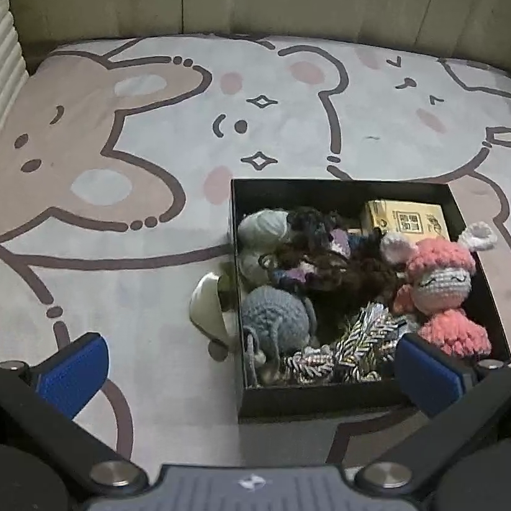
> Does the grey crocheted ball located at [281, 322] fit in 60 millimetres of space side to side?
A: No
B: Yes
B: Yes
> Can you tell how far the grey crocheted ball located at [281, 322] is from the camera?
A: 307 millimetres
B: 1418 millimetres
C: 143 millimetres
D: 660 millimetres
A: 307 millimetres
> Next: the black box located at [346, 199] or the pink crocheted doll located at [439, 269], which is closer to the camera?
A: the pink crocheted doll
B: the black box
A: the pink crocheted doll
